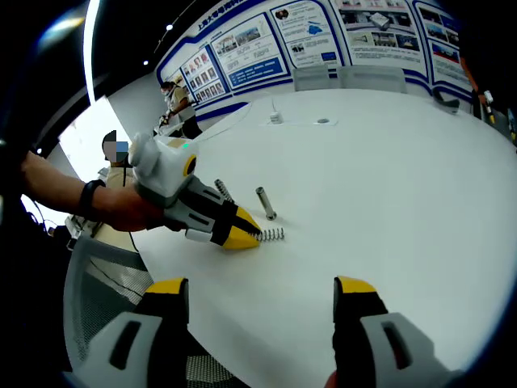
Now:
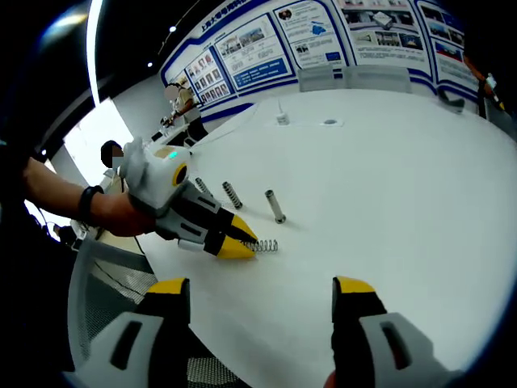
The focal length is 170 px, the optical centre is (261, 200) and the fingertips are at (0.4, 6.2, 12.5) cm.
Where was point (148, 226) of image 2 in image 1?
[154, 218]
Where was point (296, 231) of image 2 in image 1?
[290, 228]
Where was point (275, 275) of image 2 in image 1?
[275, 271]
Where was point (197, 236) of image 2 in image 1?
[205, 225]
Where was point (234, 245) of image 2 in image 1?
[240, 234]
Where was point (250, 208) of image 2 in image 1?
[242, 204]
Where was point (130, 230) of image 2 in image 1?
[133, 224]
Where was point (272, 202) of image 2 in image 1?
[263, 199]
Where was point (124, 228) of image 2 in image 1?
[127, 221]
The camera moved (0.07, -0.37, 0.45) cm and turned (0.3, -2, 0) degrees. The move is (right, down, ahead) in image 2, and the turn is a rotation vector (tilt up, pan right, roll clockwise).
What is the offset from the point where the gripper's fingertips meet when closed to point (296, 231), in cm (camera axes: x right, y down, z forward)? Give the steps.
In image 1: (290, 228)
Lens distortion: small
Corrected for the turn = (290, 228) rotated by (-0.3, 2, 0) degrees = (296, 229)
Disparity in y = 229 − 231 = -2 px, too small to triangulate
Depth by eye ≈ 23.7 cm
Right of the camera ≈ 5.0 cm
Down from the camera ≈ 4.5 cm
From the fingertips = (right, down, depth) − fingertips = (5.0, 4.5, 23.7) − (0.4, 6.2, 12.5) = (4.6, -1.7, 11.2) cm
Between the fingers? no
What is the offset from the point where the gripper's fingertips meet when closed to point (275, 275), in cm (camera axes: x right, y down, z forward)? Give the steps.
In image 1: (275, 271)
Lens distortion: small
Corrected for the turn = (275, 271) rotated by (-0.3, 2, 0) degrees = (281, 272)
Disparity in x = 281 − 275 = 6 px, too small to triangulate
Depth by eye ≈ 20.0 cm
Right of the camera ≈ 1.7 cm
Down from the camera ≈ 9.5 cm
From the fingertips = (right, down, depth) − fingertips = (1.7, 9.5, 20.0) − (0.4, 6.2, 12.5) = (1.3, 3.3, 7.5) cm
Between the fingers? no
